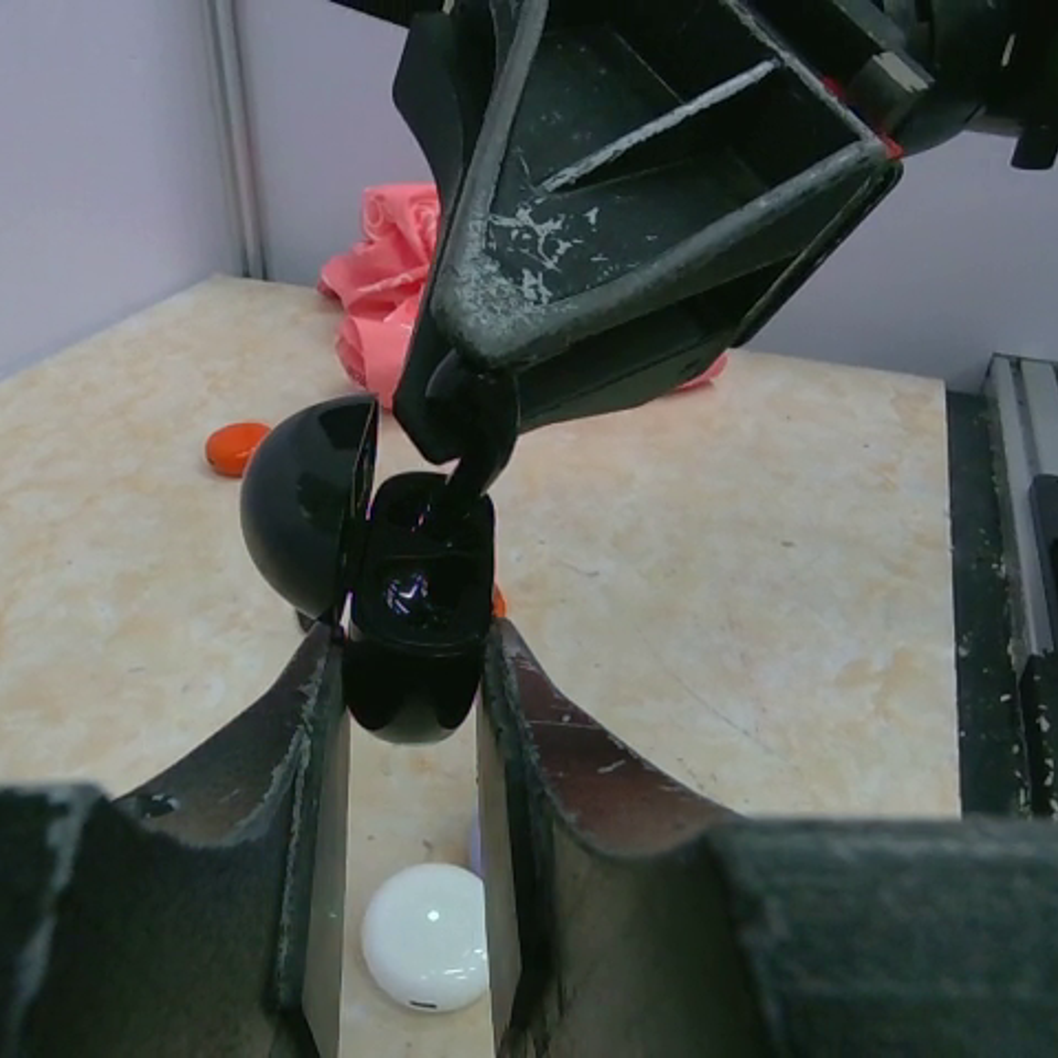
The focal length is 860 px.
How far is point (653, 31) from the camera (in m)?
0.151
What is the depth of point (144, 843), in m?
0.041
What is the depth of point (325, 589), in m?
0.120
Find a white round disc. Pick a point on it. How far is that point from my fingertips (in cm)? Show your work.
Where the fingertips would meet: pixel (417, 641), depth ~ 14.9 cm
White round disc: pixel (424, 926), depth ~ 28.6 cm
Ahead = object depth - fingertip depth = 28.6 - 14.9 = 13.7 cm
Right of the fingertips ~ 0.3 cm
Down from the fingertips ~ 11.3 cm
Straight-line distance = sqrt(ahead**2 + right**2 + down**2) = sqrt(13.7**2 + 0.3**2 + 11.3**2) = 17.8 cm
